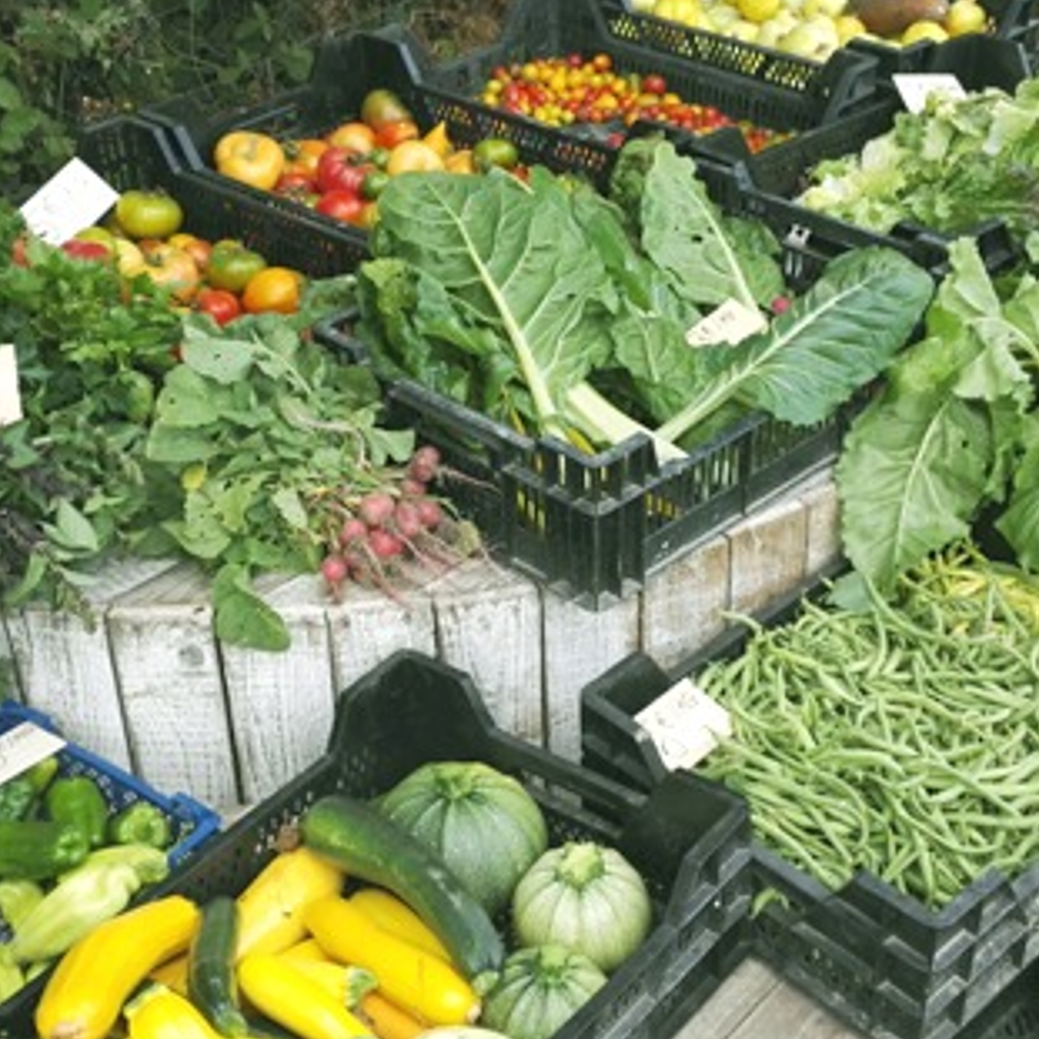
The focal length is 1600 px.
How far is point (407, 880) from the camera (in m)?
2.29
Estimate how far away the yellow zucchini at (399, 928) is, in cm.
235.5
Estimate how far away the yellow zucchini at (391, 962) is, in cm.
225.4
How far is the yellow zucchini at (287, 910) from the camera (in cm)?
236.3
